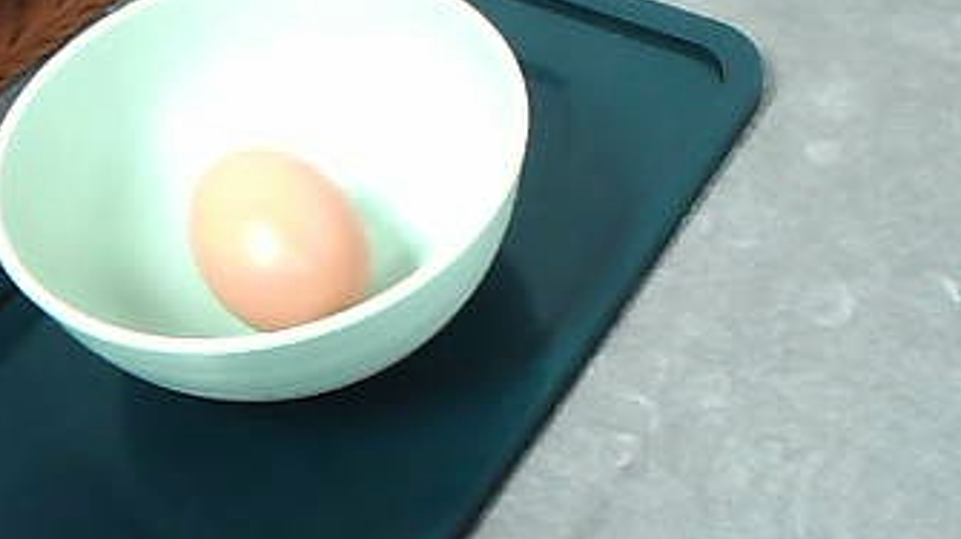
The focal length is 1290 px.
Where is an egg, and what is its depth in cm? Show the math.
Pixel: (273, 233)
Opposite edges: (202, 273), (348, 200)
Size in pixels = sqrt((348 - 202)^2 + (273 - 200)^2) = 163 px
Actual size ≈ 4.3 cm
Distance from the camera = focal length * actual size / size in pixels = 1290 * 4.3 / 163 = 34.0 cm
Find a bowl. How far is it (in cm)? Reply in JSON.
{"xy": [362, 70], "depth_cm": 35.8}
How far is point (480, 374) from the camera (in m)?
0.338
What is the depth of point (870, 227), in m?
0.361
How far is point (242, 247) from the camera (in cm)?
33.0
